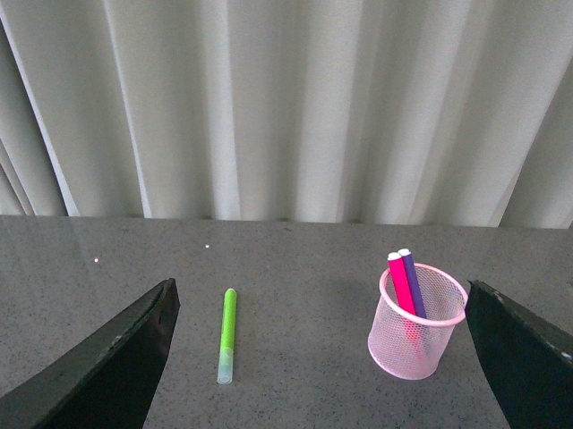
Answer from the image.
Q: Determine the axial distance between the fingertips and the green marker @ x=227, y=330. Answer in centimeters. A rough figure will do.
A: 22
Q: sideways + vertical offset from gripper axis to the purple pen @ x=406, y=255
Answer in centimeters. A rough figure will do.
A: right 12, then down 15
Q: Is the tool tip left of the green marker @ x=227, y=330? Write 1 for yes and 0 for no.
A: 0
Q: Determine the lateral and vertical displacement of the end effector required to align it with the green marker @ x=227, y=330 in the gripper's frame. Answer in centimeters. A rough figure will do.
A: left 8, then down 26
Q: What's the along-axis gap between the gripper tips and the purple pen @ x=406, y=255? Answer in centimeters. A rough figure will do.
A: 23
